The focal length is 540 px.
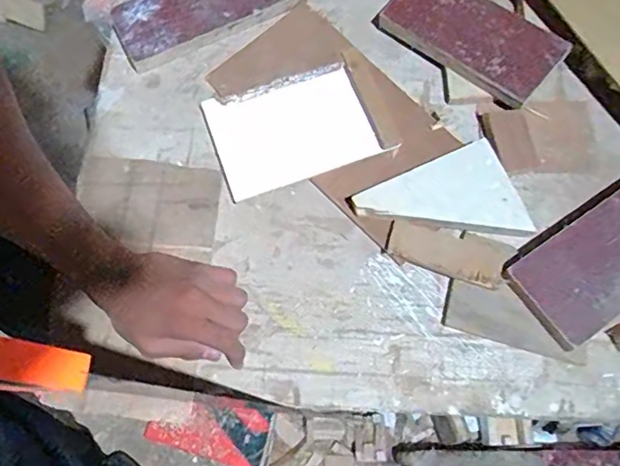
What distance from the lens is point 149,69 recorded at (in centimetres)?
63.5

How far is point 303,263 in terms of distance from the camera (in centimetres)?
55.1

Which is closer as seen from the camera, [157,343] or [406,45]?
[157,343]

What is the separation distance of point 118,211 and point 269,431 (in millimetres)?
667

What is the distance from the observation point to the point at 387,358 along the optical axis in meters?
0.52

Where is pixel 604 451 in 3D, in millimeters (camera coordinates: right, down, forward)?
(560, 415, 1033)

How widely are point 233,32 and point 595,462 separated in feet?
3.25

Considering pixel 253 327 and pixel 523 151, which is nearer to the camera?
pixel 253 327

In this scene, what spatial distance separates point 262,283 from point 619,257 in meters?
0.34

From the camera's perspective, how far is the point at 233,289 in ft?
1.68

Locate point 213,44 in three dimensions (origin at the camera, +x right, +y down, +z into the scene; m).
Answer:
(-0.115, -0.225, 0.649)

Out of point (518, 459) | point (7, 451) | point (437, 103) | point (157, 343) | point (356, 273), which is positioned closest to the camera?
point (157, 343)

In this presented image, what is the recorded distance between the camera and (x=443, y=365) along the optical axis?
511 millimetres

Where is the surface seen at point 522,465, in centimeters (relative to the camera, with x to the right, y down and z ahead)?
(40.1, 43.8, 102.3)

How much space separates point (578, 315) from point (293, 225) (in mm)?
284

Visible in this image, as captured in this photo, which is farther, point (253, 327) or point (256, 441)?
point (256, 441)

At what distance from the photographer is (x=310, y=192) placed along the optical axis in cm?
57.7

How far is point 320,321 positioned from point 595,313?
0.25 metres

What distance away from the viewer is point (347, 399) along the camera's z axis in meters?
0.50

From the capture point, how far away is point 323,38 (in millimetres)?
626

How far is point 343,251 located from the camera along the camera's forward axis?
554mm

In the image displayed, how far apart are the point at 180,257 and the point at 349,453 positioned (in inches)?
29.10

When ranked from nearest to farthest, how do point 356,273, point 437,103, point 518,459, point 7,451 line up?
1. point 356,273
2. point 437,103
3. point 7,451
4. point 518,459
